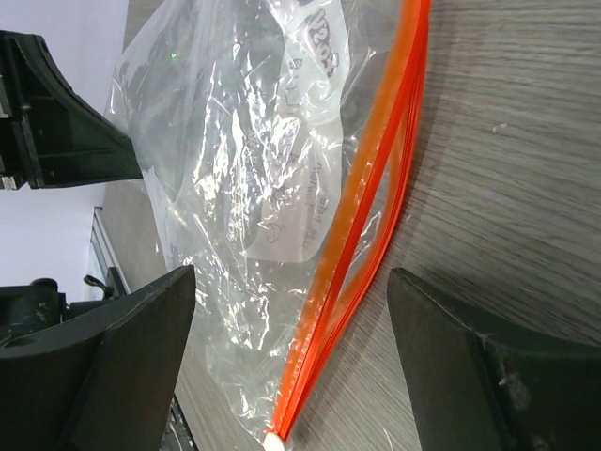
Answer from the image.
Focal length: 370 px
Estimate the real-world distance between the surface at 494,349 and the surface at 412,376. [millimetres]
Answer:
Roughly 53 millimetres in a straight line.
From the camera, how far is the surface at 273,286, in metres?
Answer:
Roughly 0.228 metres.
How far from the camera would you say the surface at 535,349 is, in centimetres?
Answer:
Around 6.5 centimetres.
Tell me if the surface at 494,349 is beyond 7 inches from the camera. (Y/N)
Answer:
N
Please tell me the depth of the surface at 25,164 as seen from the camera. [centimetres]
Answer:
24.9 centimetres from the camera.
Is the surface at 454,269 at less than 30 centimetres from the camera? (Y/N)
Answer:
Y
